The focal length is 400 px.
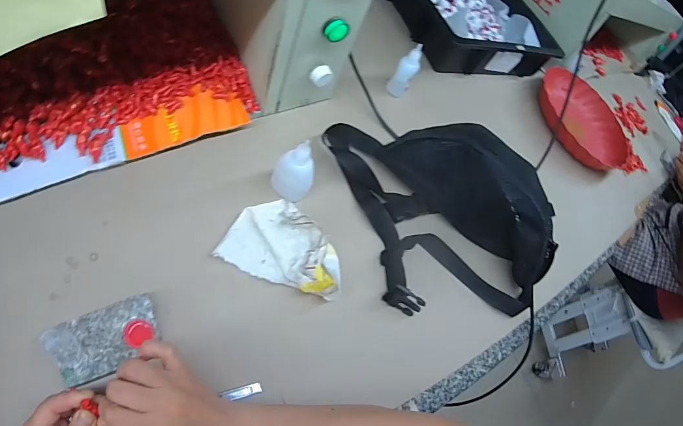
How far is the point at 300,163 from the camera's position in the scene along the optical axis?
422mm

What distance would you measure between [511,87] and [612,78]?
2.160ft

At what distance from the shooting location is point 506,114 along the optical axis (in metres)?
0.678

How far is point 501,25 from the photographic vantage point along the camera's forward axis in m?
0.840

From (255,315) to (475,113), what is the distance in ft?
1.618

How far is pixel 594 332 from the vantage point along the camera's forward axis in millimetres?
1146

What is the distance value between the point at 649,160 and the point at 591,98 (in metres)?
0.274

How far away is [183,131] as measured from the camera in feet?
1.480

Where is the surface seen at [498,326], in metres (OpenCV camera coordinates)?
(0.203, 0.148, 0.477)

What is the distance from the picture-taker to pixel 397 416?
0.330m

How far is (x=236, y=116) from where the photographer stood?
18.85 inches

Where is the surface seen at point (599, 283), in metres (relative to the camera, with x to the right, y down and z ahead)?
(0.863, 0.248, 1.134)

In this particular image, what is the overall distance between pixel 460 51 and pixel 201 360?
612mm

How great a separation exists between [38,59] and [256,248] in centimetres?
40.9

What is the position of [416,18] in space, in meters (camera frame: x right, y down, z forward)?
(0.147, -0.368, 0.694)

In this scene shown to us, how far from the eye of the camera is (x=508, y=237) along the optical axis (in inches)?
19.17

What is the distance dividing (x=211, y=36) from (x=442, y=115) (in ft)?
1.224

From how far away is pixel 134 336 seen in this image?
32.9 cm
